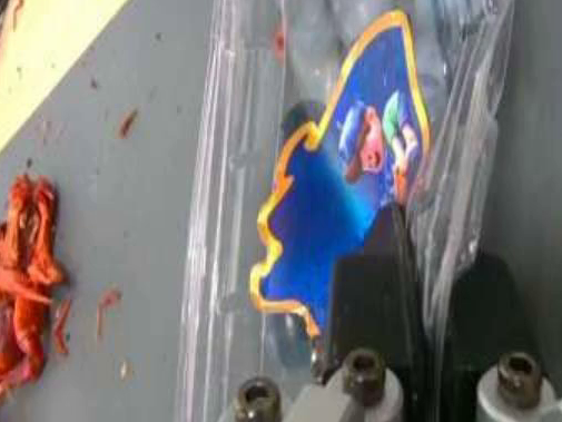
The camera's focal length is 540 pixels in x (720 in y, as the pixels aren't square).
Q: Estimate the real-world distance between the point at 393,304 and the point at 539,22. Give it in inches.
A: 2.8 inches.
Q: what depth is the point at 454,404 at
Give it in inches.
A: 3.7 inches.
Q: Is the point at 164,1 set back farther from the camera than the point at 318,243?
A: Yes.
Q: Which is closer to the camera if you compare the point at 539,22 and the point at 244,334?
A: The point at 539,22.
